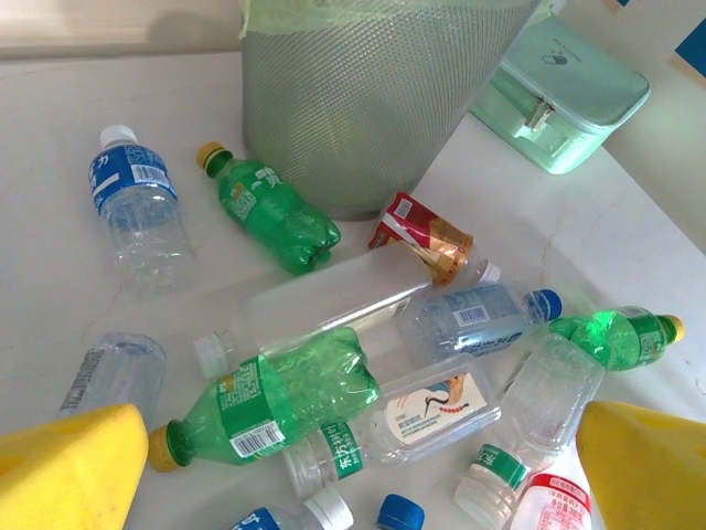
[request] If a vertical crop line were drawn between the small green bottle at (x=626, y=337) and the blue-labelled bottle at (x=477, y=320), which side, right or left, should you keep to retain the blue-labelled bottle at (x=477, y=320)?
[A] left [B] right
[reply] [A]
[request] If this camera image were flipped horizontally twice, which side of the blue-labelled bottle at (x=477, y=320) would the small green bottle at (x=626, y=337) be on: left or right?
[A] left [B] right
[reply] [B]
